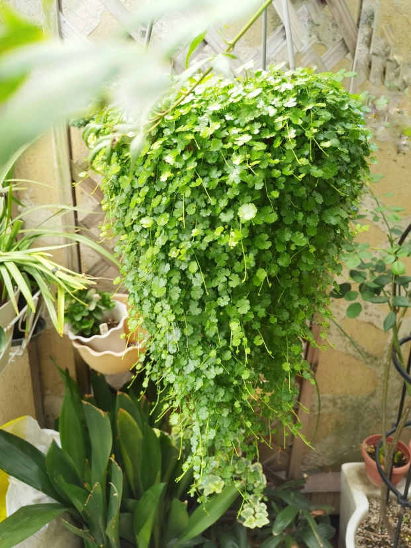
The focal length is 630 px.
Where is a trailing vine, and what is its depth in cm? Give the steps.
Position in the image: (236, 253)
Opposite edges: (206, 494), (259, 71)
Size in pixels = sqrt((259 - 206)**2 + (494 - 71)**2) = 426 px
True size ~ 68.2 cm
Distance = focal length * true size / size in pixels = 630 * 68.2 / 426 = 100.9 cm
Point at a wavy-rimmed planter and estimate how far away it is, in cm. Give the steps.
Position in the image: (113, 356)
Opposite edges: (97, 370), (128, 295)
Size in pixels = sqrt((128 - 97)**2 + (370 - 295)**2) = 81 px
True size ~ 17.5 cm
Distance = focal length * true size / size in pixels = 630 * 17.5 / 81 = 136.1 cm
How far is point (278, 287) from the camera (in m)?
1.036
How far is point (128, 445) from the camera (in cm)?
137.5
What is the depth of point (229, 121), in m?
0.947
